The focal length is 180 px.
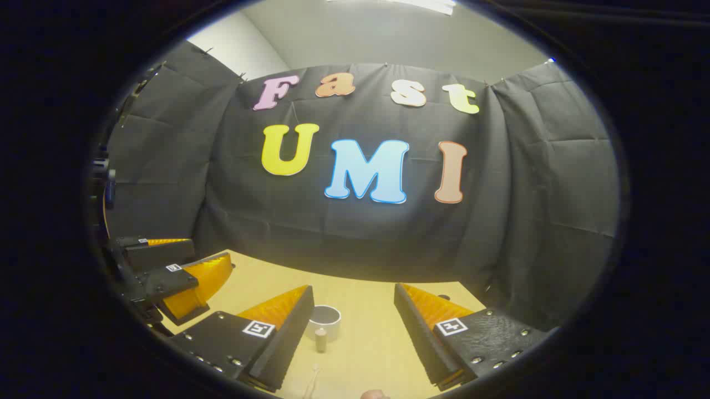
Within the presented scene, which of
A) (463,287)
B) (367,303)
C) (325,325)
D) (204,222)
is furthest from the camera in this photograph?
(204,222)

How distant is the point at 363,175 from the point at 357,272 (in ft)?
1.476

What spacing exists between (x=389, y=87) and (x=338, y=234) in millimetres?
869

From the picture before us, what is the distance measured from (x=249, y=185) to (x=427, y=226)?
0.841 metres

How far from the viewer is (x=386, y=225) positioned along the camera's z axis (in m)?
0.679

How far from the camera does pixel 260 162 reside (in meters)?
0.766

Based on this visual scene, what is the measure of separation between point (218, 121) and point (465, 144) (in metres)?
1.378

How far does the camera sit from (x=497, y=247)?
59.5cm

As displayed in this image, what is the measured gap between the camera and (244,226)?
2.477 feet

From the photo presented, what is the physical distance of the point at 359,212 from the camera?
27.43 inches

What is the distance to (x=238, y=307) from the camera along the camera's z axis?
1.015 feet

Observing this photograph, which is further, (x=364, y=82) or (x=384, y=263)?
(x=364, y=82)

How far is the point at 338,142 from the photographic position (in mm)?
733

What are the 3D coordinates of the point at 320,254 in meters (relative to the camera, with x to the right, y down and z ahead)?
(-0.150, 0.232, 0.705)

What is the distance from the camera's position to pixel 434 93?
0.695 metres

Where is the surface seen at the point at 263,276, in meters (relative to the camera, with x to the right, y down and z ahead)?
(-0.319, 0.280, 0.504)

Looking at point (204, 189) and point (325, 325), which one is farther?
point (204, 189)

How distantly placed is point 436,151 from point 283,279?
815 millimetres

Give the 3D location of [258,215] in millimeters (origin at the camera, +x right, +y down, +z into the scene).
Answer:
(-461, 56, 750)

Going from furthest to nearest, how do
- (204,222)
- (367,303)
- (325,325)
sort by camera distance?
(204,222) > (367,303) > (325,325)

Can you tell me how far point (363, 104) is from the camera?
0.739 m

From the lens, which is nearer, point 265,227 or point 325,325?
point 325,325

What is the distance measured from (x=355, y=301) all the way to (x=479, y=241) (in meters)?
0.570
